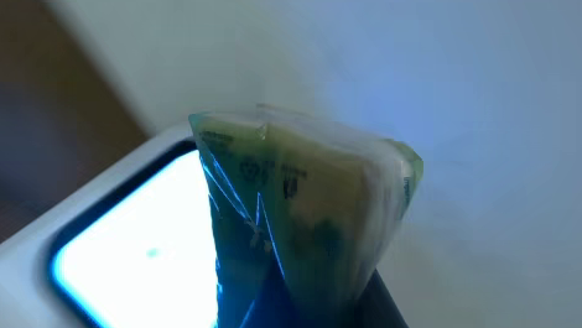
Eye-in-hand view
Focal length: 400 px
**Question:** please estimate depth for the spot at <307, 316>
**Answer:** 6.8 cm

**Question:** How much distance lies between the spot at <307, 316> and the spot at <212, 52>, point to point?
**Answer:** 18.6 cm

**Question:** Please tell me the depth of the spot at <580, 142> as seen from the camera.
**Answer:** 16.4 cm

